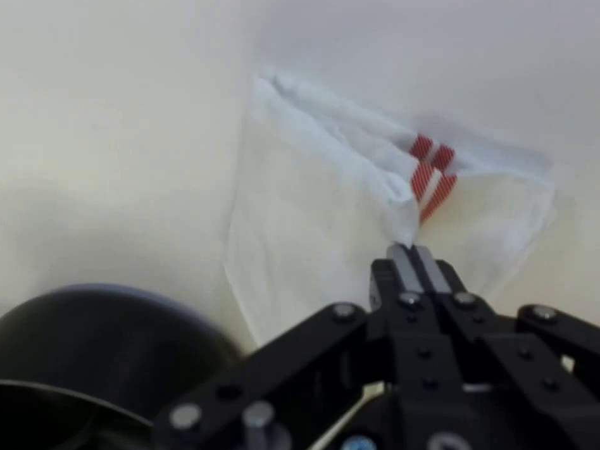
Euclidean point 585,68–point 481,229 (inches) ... 4.3
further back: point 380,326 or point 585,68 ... point 585,68
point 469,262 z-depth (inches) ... 12.2
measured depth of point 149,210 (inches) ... 13.5
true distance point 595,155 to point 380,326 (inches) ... 8.7
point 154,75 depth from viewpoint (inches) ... 11.1
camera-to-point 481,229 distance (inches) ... 11.7
